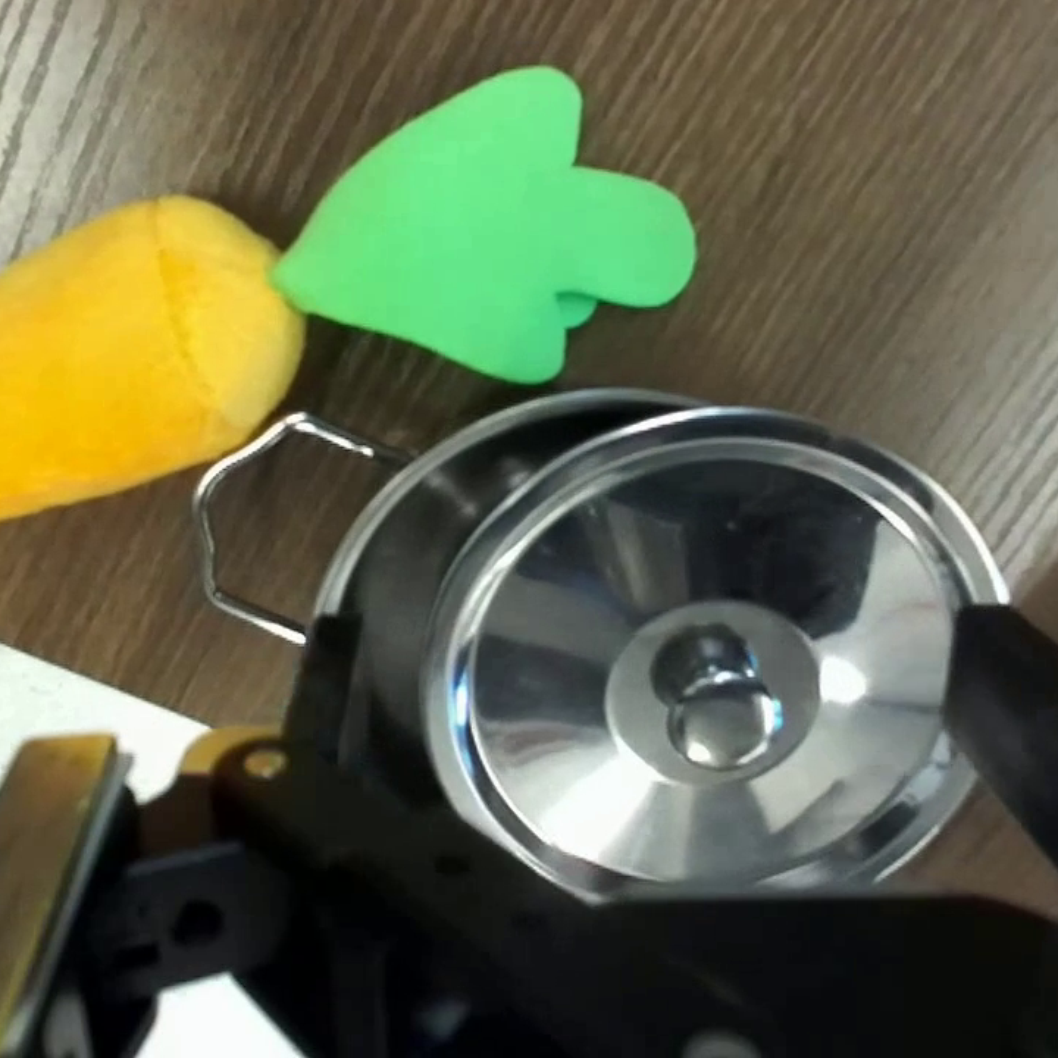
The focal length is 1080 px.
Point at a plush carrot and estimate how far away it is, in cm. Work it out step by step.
Pixel: (99, 369)
Edges: (121, 210), (209, 459)
Size in the image = √((209 − 121)² + (459 − 210)²) = 264 px
Physical size ≈ 3.8 cm
Depth = focal length × physical size / size in the image = 1080 × 3.8 / 264 = 15.5 cm
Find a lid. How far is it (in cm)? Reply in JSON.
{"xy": [706, 592], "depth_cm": 17.1}
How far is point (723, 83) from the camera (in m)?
0.180
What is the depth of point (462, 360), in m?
0.165
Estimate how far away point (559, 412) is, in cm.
16.9
